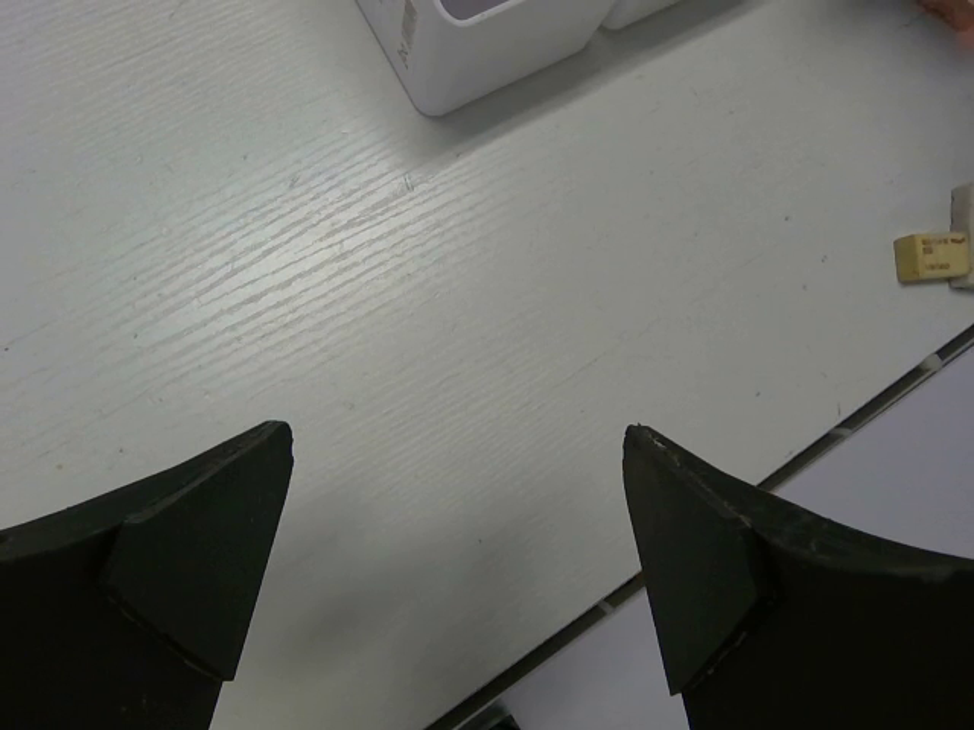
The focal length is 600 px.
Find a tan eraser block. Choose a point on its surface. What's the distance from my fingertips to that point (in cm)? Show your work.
Where the fingertips would meet: at (453, 438), depth ≈ 14.9 cm
Tan eraser block: at (929, 257), depth ≈ 29.7 cm
Forward = object depth - fingertip depth = 29.7 - 14.9 = 14.8 cm
Right of the fingertips ≈ 23.3 cm
Down from the fingertips ≈ -7.4 cm
Distance = √(forward² + right² + down²) = √(14.8² + 23.3² + (-7.4)²) = 28.6 cm
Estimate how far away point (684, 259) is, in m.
0.283
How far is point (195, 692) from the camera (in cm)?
10.1
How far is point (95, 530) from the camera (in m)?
0.080
